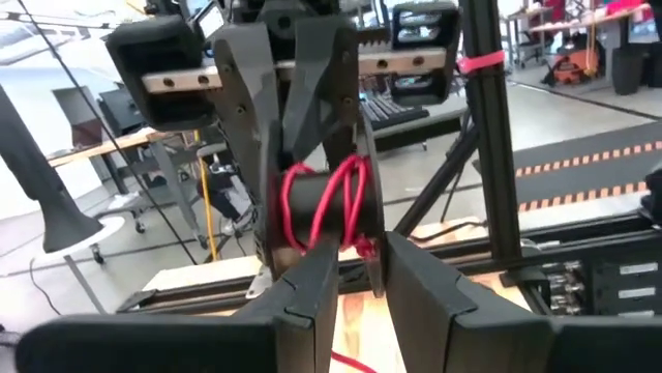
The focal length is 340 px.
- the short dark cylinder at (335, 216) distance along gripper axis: 0.6 cm
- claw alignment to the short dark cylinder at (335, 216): Left by 0.9 cm, up by 0.9 cm
